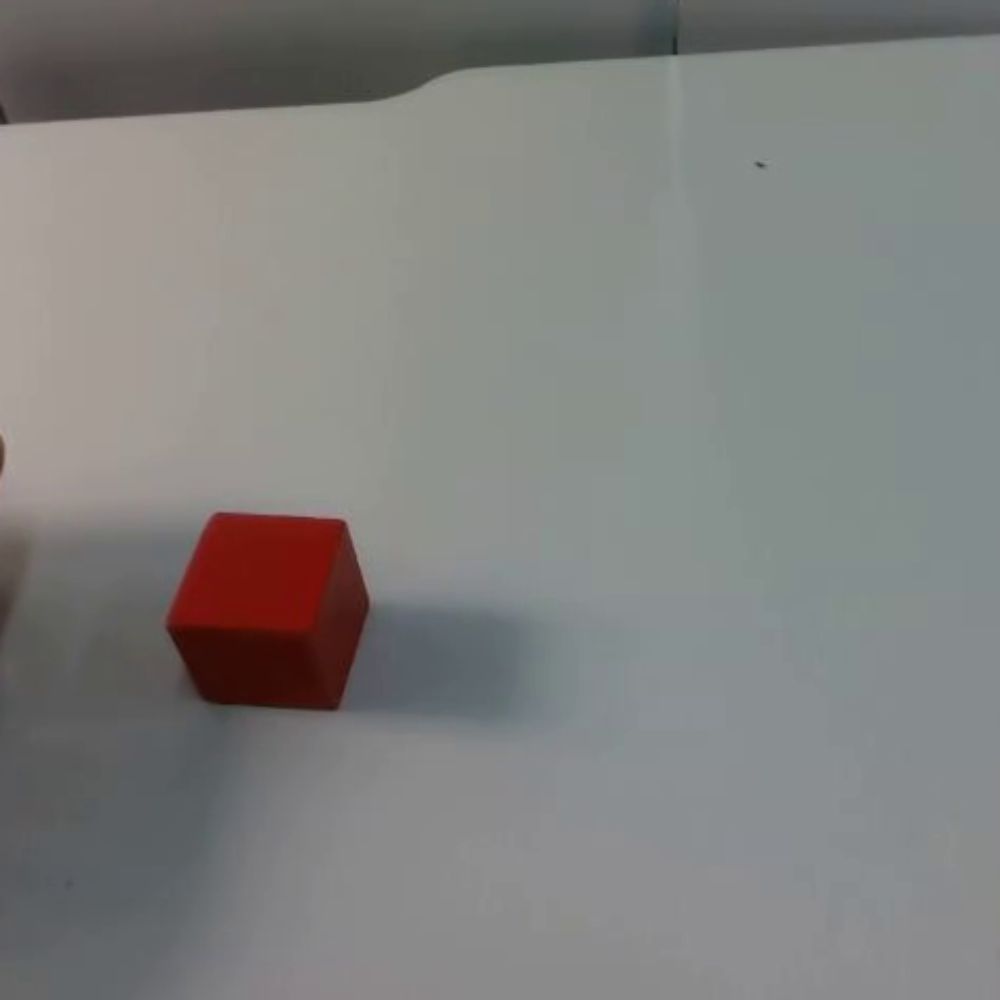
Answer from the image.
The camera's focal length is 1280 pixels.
Considering only width, is the red cube at x=266, y=621 too wide to pass between fingers opened to 0.12m?

nope

Which direction must the red cube at x=266, y=621 be moved, horizontally, to be centred in the photograph?

right

